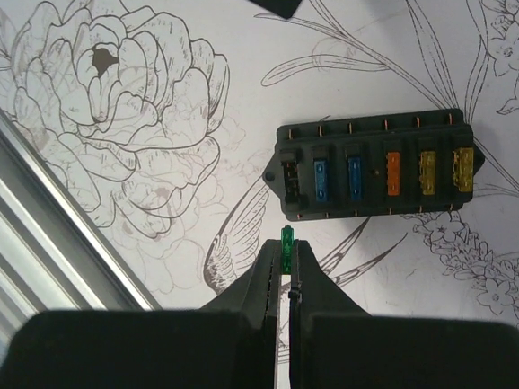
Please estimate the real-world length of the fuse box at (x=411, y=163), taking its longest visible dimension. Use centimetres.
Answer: Around 11.5cm long.
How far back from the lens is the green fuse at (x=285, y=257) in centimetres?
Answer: Approximately 12.1cm.
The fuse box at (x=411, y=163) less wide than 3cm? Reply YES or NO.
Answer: NO
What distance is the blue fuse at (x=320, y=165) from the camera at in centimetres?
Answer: Roughly 16.3cm.
